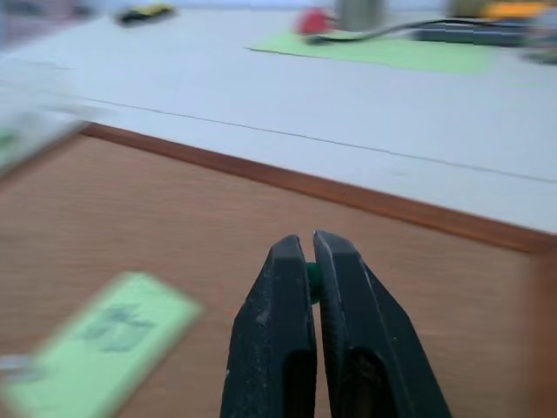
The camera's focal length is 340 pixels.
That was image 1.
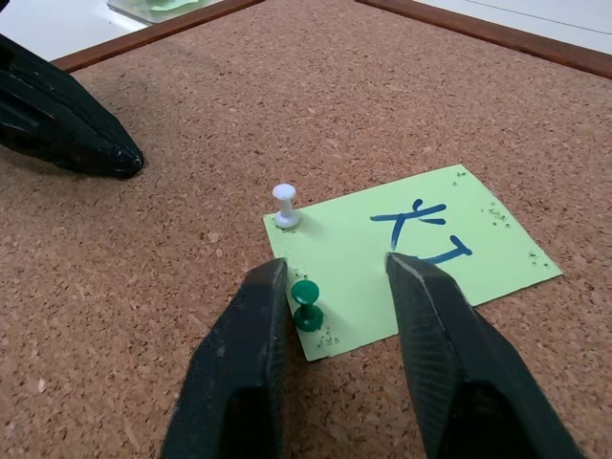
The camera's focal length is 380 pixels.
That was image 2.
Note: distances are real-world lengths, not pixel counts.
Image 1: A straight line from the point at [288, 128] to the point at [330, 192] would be 0.112 m long.
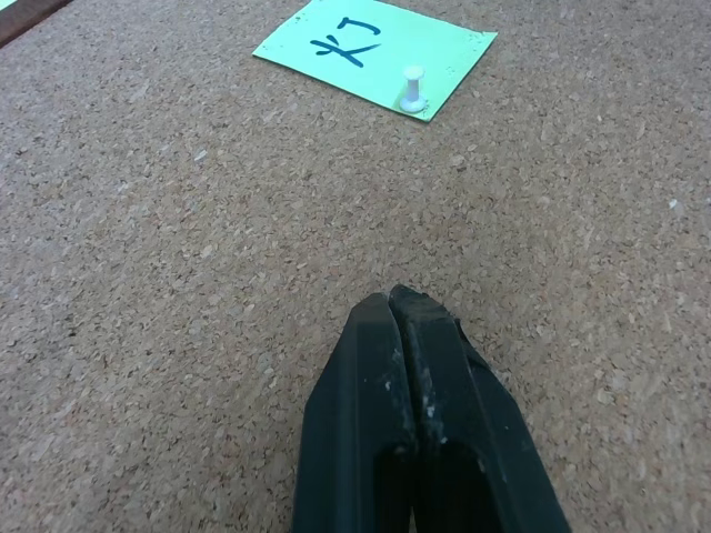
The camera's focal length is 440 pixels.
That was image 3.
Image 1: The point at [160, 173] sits 0.253 m from the camera.
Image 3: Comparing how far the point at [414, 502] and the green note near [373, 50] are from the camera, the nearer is the point at [414, 502].
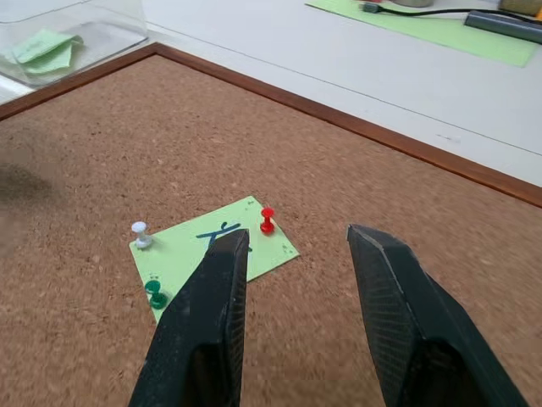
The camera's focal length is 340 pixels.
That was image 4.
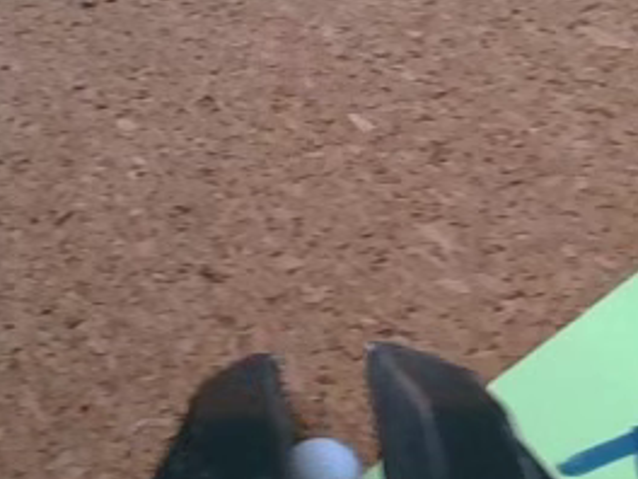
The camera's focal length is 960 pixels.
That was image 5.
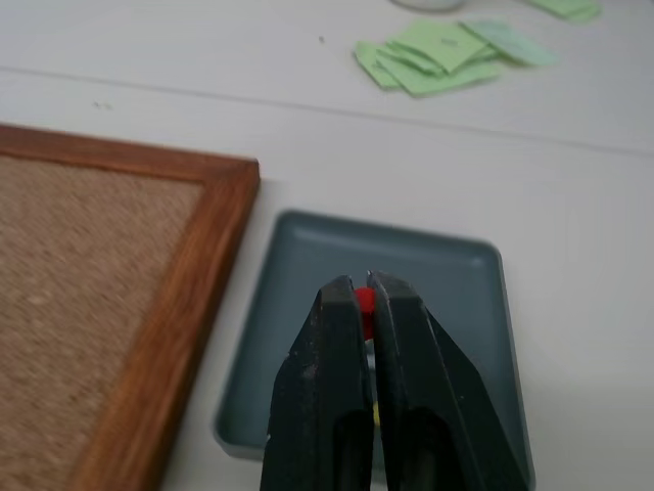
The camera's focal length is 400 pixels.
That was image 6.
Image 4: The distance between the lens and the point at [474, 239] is 0.184 m.
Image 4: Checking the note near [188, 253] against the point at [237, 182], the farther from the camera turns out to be the point at [237, 182].
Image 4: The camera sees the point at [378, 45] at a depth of 0.400 m.
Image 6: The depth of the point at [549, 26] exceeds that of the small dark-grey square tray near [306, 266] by 0.184 m.
